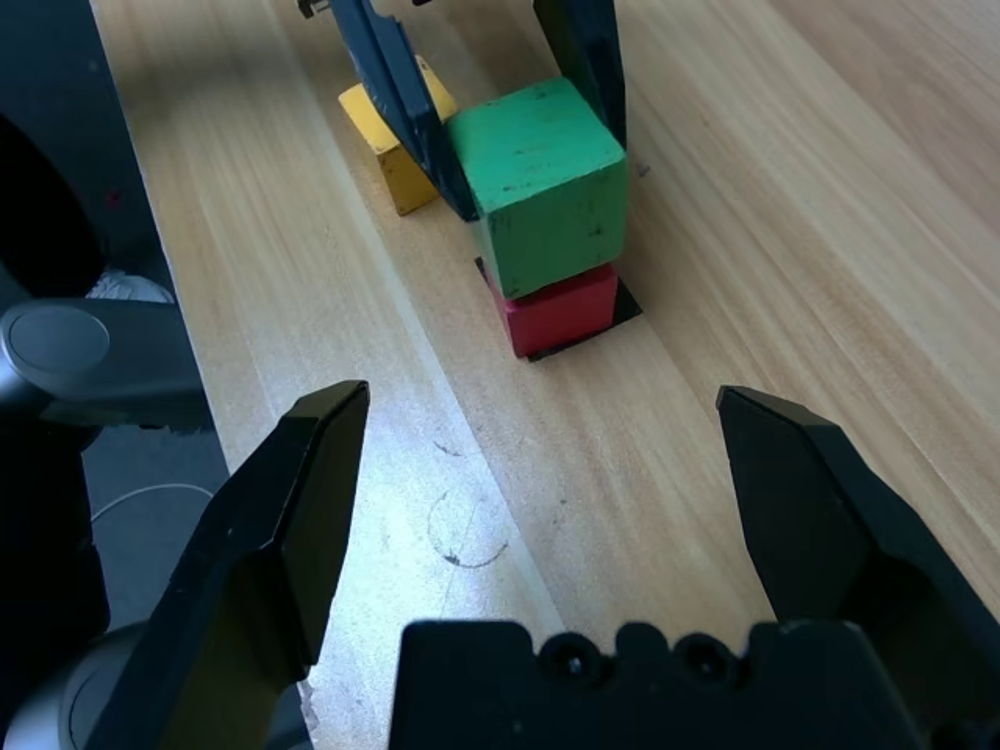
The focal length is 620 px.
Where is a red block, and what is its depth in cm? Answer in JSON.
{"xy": [571, 308], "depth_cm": 22.2}
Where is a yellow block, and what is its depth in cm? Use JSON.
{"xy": [411, 188], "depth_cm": 26.8}
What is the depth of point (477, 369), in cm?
24.9
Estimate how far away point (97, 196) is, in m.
1.216
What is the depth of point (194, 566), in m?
0.075
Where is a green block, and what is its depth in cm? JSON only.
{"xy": [547, 171], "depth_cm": 17.1}
